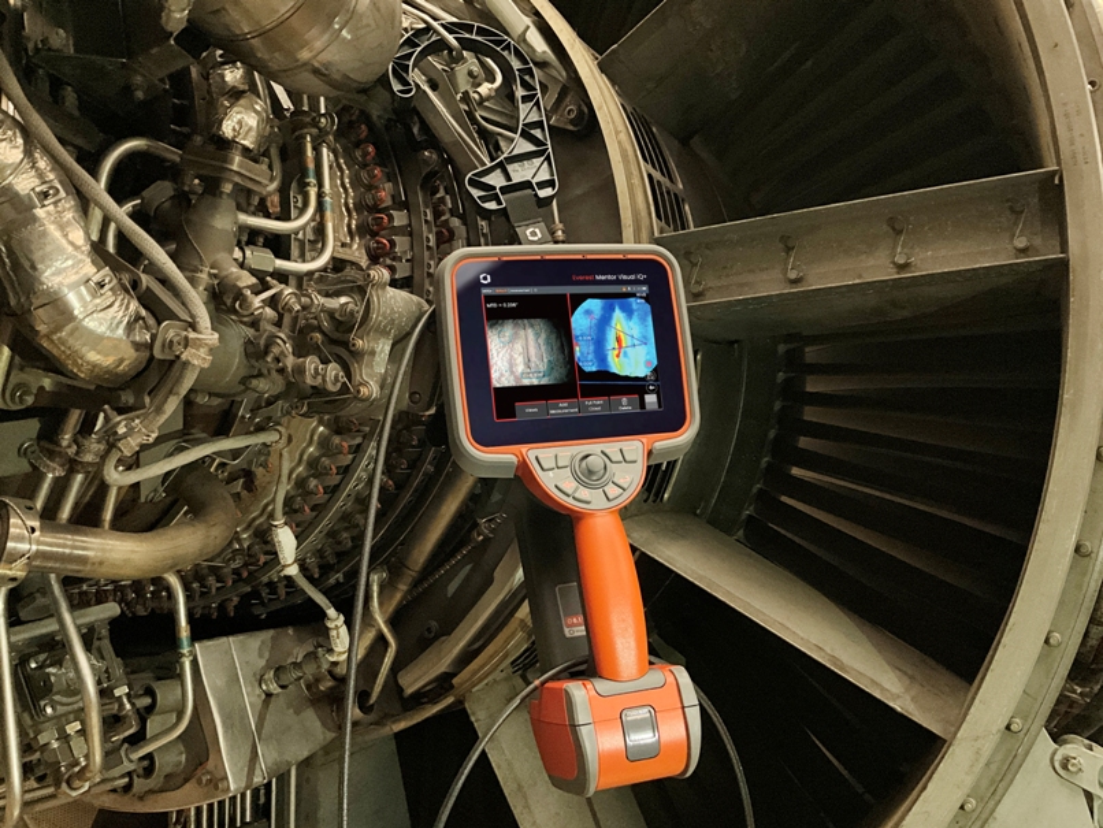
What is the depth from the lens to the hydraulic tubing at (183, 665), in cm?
93.0
